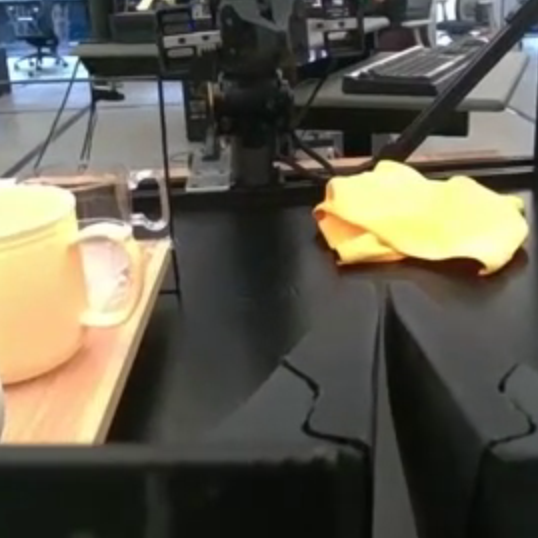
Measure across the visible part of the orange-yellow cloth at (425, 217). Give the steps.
Physical size ≈ 19.8 cm
Endpoints: (315, 209), (526, 225)
Apparent size = √((526 − 315)² + (225 − 209)²) = 212 px
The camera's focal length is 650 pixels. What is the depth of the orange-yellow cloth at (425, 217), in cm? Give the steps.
Depth = focal length × physical size / apparent size = 650 × 19.8 / 212 = 60.7 cm
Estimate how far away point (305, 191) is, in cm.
74.0
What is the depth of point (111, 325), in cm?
36.7
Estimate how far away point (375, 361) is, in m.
0.077
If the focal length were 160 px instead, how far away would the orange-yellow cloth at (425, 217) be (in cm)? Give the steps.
Depth = focal length × physical size / apparent size = 160 × 19.8 / 212 = 14.9 cm
